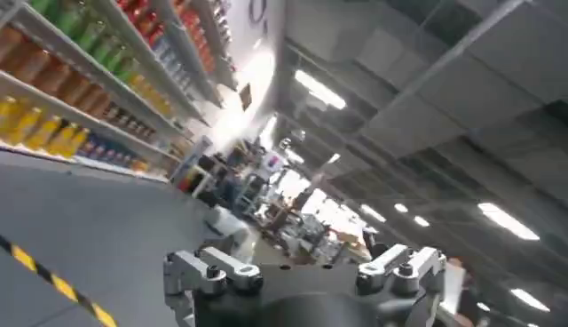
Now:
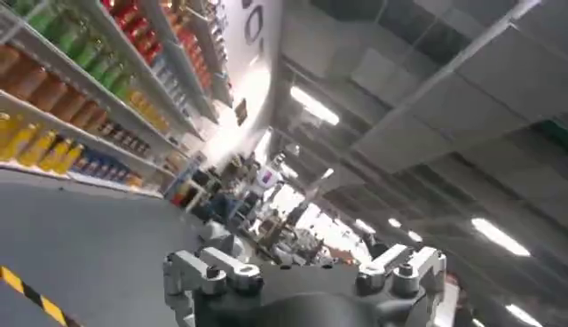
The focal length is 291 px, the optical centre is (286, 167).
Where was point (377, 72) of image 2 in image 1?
[384, 54]
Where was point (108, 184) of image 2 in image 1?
[115, 168]
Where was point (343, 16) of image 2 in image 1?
out of view
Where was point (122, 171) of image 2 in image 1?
[128, 156]
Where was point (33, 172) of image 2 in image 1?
[40, 156]
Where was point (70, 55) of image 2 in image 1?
[71, 37]
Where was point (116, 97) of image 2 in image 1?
[119, 80]
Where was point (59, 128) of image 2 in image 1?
[64, 112]
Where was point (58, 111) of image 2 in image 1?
[62, 95]
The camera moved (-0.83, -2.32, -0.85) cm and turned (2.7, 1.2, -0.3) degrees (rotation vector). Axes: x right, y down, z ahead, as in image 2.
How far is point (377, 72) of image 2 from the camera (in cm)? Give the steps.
In image 1: (384, 54)
Lens distortion: small
Without the rotation = (384, 54) rotated by (-2.7, -1.2, 0.3) degrees = (376, 71)
Shift in x = 376 - 377 = -1 px, too small to triangulate
Depth by eye ≈ 421.6 cm
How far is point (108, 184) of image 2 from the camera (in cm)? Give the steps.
In image 1: (115, 168)
Lens distortion: small
Without the rotation = (115, 168) rotated by (-2.7, -1.2, 0.3) degrees = (106, 181)
Shift in y = 181 - 184 = -3 px, too small to triangulate
Depth by eye ≈ 248.1 cm
